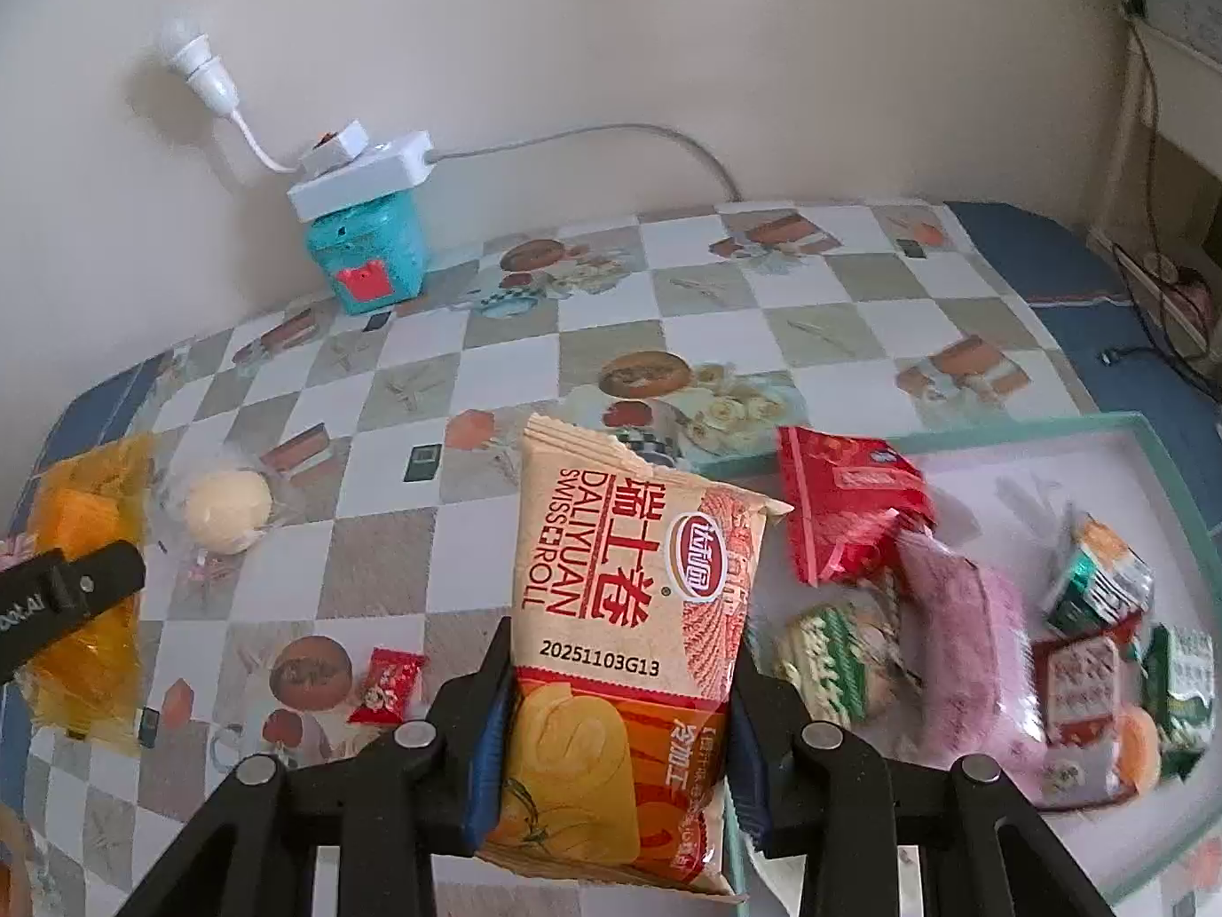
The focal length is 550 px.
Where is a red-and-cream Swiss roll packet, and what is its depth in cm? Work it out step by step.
Position in the image: (634, 569)
Edge pixels: (512, 642), (733, 664)
Size in pixels = √((733 - 512)² + (664 - 642)²) = 222 px
Real size ≈ 4.0 cm
Distance from the camera = focal length × real size / size in pixels = 550 × 4.0 / 222 = 9.9 cm
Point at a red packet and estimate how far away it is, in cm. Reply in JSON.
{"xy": [855, 493], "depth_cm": 19.8}
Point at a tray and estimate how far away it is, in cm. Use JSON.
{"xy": [1003, 485], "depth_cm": 23.5}
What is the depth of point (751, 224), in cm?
39.6
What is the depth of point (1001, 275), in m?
0.338
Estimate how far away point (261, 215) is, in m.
0.379
